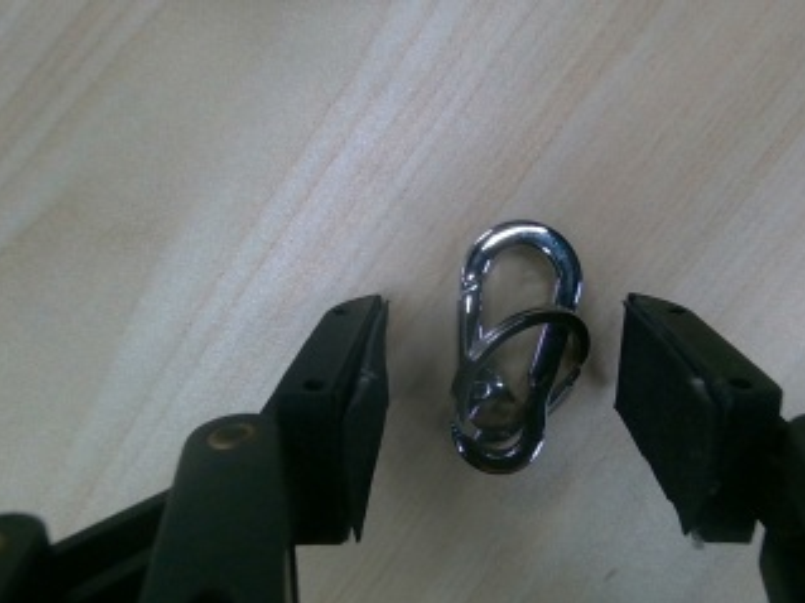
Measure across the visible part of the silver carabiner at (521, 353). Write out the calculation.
Actual size ≈ 4.6 cm
Edge pixels: (513, 469), (531, 222)
Size in the image = sqrt((531 - 513)^2 + (469 - 222)^2) = 248 px
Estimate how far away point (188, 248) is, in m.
0.11
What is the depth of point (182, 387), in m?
0.11
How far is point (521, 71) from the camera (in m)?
0.11
